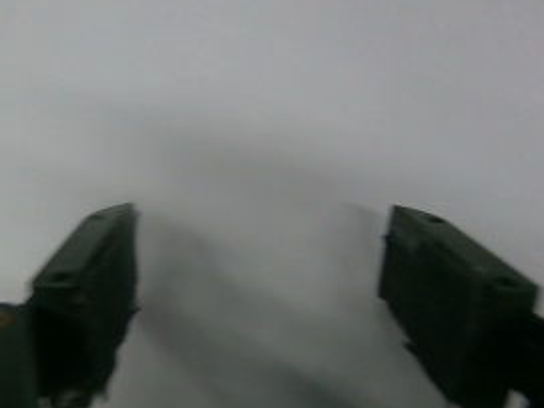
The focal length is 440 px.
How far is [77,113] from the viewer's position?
0.484 feet

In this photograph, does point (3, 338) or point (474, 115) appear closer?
point (3, 338)

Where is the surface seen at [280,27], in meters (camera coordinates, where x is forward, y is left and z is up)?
(0.161, -0.002, 0.064)

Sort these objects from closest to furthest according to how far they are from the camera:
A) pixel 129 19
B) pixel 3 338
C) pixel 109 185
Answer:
pixel 3 338 < pixel 109 185 < pixel 129 19

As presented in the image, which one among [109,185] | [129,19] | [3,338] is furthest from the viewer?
[129,19]

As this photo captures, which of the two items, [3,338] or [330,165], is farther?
[330,165]

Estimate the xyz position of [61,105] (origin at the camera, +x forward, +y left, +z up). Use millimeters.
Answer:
(148, 75, 35)

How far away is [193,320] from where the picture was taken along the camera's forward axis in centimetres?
13.0

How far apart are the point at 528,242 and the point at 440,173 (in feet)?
0.11

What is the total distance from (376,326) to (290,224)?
0.132ft

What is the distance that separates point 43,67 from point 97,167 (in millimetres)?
47

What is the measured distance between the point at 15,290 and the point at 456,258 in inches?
4.88

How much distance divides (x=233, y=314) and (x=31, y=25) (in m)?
0.13

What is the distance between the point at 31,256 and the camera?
0.13 meters

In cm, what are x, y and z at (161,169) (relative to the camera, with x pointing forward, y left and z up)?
(14.4, 3.7, 1.1)

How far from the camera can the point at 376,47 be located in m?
0.16

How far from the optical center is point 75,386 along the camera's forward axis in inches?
2.71

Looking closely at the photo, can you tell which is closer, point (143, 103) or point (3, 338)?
point (3, 338)

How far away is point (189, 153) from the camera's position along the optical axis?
0.480 feet

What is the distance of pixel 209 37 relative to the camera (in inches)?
6.28

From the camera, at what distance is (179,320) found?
0.13 meters

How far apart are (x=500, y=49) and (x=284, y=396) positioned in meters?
0.14

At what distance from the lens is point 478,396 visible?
7.7cm
